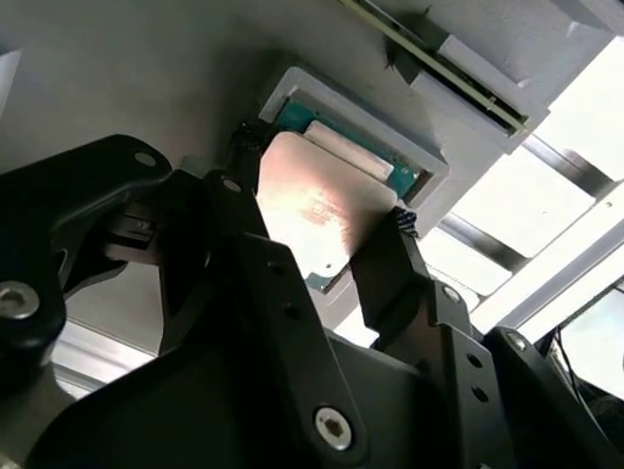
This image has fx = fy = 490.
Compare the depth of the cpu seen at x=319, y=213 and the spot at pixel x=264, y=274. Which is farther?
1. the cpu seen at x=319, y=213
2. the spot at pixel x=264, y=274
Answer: 1.
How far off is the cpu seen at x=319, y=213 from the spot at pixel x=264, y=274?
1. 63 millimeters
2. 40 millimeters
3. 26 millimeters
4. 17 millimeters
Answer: 1.
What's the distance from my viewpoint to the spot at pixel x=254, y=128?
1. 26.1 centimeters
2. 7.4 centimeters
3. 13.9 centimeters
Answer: 3.
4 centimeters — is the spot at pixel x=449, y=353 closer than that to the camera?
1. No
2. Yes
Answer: 1.
